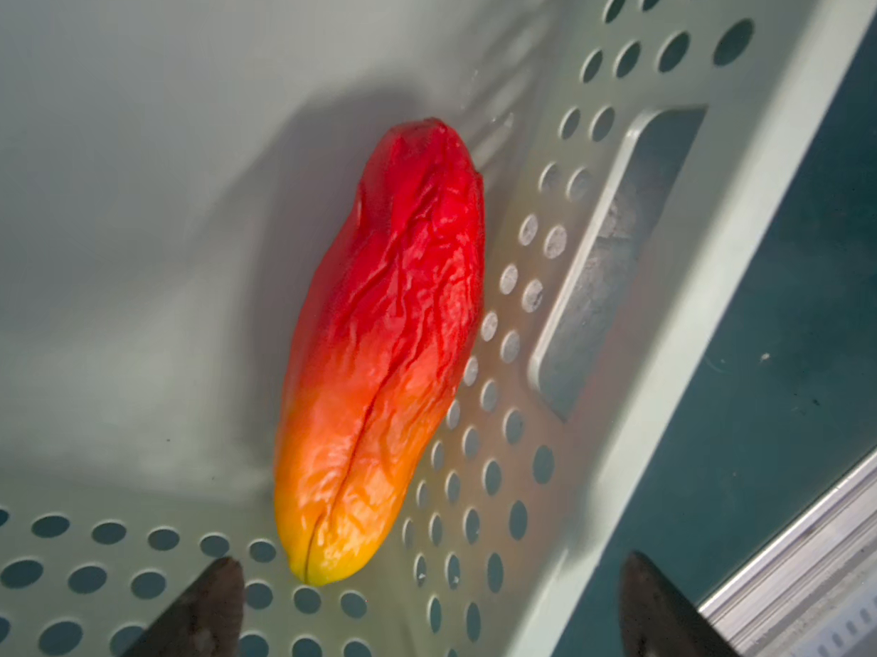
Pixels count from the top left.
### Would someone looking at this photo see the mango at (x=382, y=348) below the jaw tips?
no

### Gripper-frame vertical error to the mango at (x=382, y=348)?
up: 0.8 inches

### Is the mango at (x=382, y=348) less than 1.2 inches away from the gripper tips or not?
no

